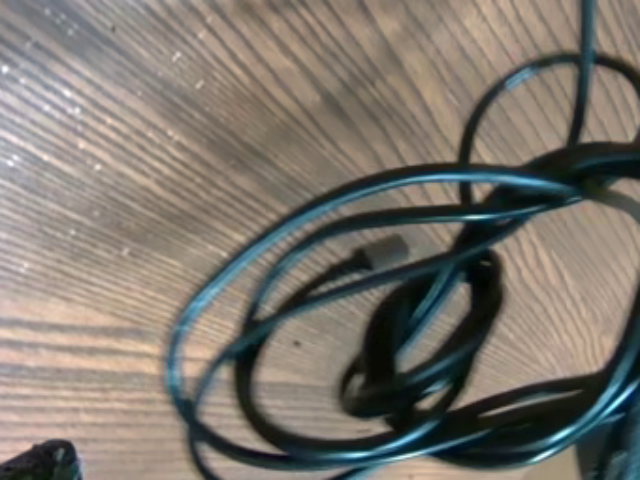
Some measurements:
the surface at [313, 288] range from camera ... 0.31 m
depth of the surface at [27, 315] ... 0.23 m
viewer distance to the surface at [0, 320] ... 0.23 m
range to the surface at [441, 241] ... 0.35 m
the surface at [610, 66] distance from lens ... 0.33 m
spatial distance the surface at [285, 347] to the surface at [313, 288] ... 0.04 m
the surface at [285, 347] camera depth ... 0.33 m
